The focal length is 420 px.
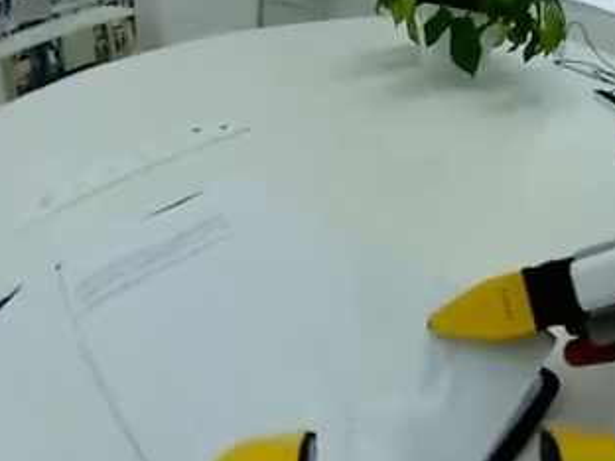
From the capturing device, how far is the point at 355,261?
0.285 m

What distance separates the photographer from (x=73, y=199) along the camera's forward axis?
384mm

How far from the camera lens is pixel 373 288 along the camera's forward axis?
263mm

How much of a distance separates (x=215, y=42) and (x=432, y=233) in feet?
2.715

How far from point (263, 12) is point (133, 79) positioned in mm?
3200

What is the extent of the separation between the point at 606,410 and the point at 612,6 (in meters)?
2.257

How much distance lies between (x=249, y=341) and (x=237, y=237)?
9.8cm

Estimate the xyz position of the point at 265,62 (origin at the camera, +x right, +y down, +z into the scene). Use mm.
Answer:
(-94, -312, 740)

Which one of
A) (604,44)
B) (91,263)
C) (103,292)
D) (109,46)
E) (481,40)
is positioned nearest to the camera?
(103,292)

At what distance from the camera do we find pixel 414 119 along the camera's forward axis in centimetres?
51.1

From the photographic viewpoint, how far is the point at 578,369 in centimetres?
20.4

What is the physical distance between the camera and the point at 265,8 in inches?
135.54

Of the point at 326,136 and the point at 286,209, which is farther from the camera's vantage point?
the point at 326,136

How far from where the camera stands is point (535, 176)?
39.5cm

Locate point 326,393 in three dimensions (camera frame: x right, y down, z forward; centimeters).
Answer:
(0.6, 8.3, 20.3)

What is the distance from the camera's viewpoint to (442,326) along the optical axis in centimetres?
17.4

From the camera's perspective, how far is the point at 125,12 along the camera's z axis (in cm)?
196.5

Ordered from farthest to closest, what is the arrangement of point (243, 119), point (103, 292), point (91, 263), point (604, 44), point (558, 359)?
point (604, 44) > point (243, 119) > point (91, 263) > point (103, 292) > point (558, 359)

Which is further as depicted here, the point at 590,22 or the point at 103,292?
the point at 590,22

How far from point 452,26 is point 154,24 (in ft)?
8.098

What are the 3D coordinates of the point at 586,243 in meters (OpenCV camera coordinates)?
(0.238, 0.010, 0.300)

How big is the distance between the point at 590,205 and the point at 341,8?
9.826 feet

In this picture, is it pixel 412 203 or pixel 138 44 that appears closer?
pixel 412 203
